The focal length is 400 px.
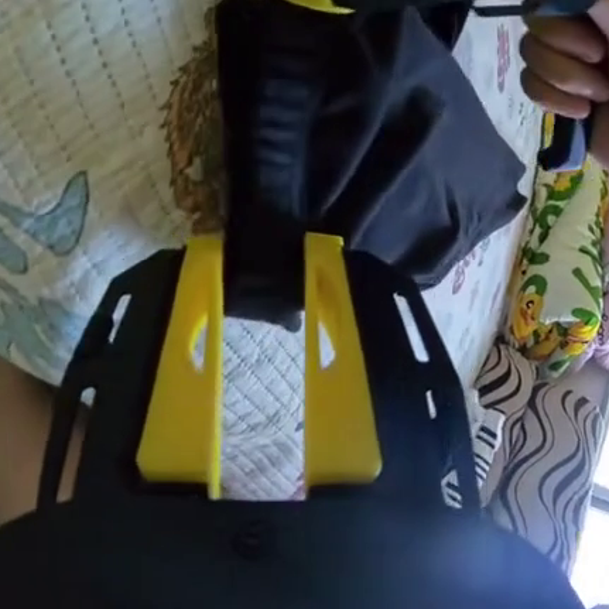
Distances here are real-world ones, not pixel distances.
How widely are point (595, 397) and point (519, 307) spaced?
0.527 m

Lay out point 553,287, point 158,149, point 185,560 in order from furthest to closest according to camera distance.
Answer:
point 553,287 → point 158,149 → point 185,560

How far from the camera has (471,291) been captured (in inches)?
26.95

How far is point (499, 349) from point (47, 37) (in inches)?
58.09

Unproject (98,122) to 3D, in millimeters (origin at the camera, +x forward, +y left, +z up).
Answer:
(121, 75, 64)

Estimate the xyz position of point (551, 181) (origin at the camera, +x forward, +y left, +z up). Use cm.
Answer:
(121.1, -88.4, 39.0)

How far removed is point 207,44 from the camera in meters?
0.139

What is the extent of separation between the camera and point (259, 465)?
1.036 feet

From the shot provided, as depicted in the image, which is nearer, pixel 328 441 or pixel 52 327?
pixel 328 441

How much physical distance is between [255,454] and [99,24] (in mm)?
292

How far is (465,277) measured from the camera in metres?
0.610

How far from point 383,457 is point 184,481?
0.035 m

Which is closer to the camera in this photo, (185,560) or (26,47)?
(185,560)

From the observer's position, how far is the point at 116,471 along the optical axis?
6.3 centimetres

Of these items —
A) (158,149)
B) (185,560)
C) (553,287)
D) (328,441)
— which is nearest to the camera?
(185,560)

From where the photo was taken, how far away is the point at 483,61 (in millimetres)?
457

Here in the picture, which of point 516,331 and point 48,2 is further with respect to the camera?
point 516,331

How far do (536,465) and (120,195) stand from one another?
4.503 feet

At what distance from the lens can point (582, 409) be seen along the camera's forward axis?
3.953 ft

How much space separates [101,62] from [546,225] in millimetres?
1474

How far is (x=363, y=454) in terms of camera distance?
0.070 meters

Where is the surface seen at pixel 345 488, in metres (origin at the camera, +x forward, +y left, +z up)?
(0.067, -0.008, -0.032)

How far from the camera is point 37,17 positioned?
0.284 ft
